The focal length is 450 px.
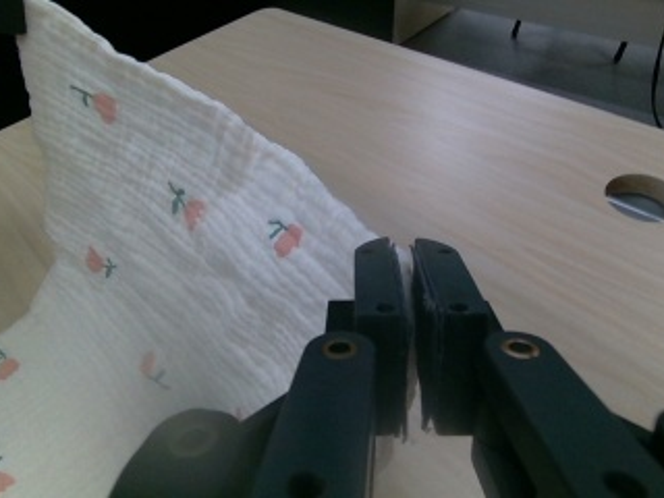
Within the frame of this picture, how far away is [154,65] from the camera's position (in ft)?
1.862

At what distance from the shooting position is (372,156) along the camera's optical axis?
37.6 cm

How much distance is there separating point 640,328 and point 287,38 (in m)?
0.496

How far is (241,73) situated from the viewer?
51.5cm

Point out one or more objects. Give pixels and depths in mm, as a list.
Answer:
- cloth (160, 250): 225 mm

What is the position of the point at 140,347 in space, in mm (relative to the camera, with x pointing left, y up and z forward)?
(108, -56, 262)

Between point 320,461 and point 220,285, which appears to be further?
point 220,285

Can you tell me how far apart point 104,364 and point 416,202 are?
228 mm

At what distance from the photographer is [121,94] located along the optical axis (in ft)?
0.712

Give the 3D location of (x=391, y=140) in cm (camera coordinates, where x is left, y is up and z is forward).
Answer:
(-5.2, 9.4, 38.6)

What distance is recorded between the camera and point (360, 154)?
38.0 centimetres

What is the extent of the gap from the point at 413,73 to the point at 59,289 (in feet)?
1.197

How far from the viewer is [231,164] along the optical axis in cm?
19.7

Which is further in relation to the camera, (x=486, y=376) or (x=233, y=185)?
(x=233, y=185)

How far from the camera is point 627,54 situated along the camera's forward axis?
5.111ft

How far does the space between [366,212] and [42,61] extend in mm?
207

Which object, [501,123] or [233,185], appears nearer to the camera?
[233,185]

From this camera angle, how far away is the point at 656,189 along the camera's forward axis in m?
0.308
